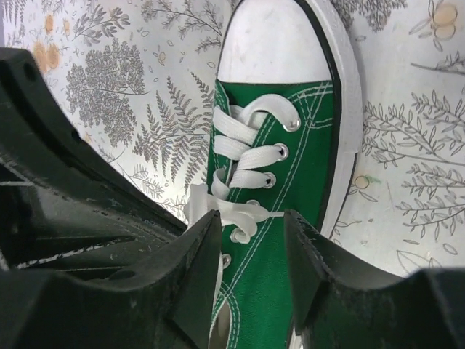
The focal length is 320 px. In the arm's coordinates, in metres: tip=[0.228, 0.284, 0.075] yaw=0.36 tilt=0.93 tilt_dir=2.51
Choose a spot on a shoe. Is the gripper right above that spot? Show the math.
Shoe: at (285, 137)
Where the gripper would land: (285, 204)
Gap right in the image ≈ 0.001 m
Gap up in the image ≈ 0.036 m
Image right, in the arm's axes = (cos(yaw), sin(yaw)) = (cos(0.36), sin(0.36)) = (0.936, 0.352)
Image up, in the arm's axes = (-sin(yaw), cos(yaw)) = (-0.352, 0.936)
Move = gap right · image right + gap up · image up = 0.001 · (0.936, 0.352) + 0.036 · (-0.352, 0.936) = (-0.012, 0.034) m
Target = tip + move = (0.228, 0.284) + (-0.012, 0.034) = (0.216, 0.318) m
Distance to move = √((-0.012)² + 0.034²) = 0.036 m
Lined up (within 0.02 m)? 0.036 ≥ 0.02, so no
